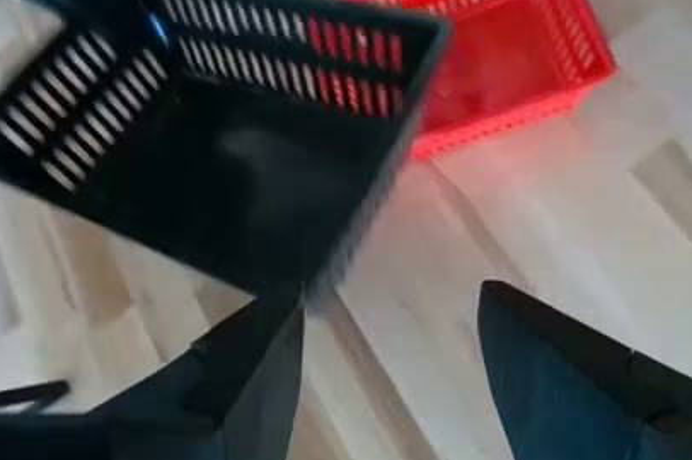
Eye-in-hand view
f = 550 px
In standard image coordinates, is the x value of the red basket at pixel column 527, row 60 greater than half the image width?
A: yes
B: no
A
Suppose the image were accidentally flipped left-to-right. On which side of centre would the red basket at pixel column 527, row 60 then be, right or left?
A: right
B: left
B
